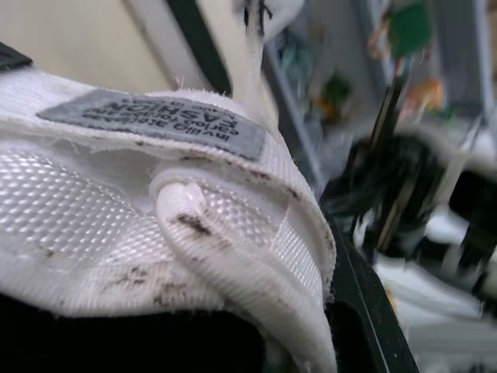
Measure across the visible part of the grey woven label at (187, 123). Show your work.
Actual size ~ 3.9 cm
Edges: (70, 100), (263, 139)
Apparent size = sqrt((263 - 70)**2 + (139 - 100)**2) = 197 px
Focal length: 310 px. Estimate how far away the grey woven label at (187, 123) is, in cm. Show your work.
Distance = focal length * actual size / apparent size = 310 * 3.9 / 197 = 6.1 cm
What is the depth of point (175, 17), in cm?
21.3
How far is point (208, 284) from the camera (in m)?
0.047
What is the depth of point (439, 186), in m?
0.170
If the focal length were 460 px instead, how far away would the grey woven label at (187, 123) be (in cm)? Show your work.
Distance = focal length * actual size / apparent size = 460 * 3.9 / 197 = 9.1 cm
